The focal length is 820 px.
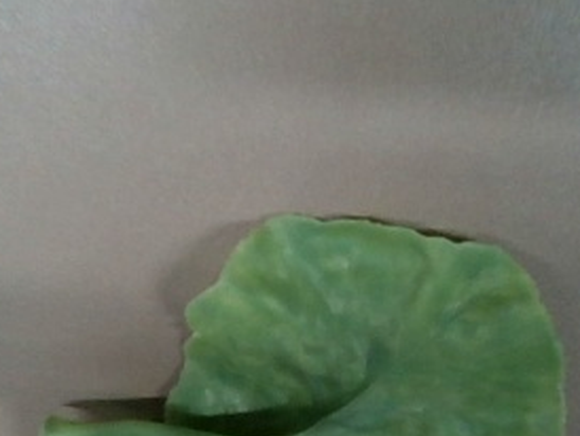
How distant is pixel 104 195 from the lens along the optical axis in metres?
0.227

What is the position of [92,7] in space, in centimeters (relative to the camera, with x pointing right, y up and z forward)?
(-5.1, 5.3, 21.4)

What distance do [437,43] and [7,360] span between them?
0.151 meters

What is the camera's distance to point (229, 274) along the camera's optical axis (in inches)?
9.02

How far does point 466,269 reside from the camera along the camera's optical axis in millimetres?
230

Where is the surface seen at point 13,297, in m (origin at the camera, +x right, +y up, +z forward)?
(-0.080, -0.023, 0.233)

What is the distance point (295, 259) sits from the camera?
229mm

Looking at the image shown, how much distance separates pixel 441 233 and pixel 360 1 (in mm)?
66

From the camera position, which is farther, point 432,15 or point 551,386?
point 551,386

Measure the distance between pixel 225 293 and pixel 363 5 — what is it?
3.29 inches

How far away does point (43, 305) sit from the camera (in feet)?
0.768

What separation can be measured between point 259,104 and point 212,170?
0.070 feet

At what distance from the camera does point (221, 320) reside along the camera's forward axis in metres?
0.232

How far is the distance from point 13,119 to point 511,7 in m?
0.132

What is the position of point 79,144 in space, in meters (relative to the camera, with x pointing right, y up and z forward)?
(-0.057, 0.019, 0.223)

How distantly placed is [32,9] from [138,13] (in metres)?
0.027

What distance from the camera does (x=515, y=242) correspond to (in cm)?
23.5

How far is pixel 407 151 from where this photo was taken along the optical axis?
0.227m

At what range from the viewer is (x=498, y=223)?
9.18 inches
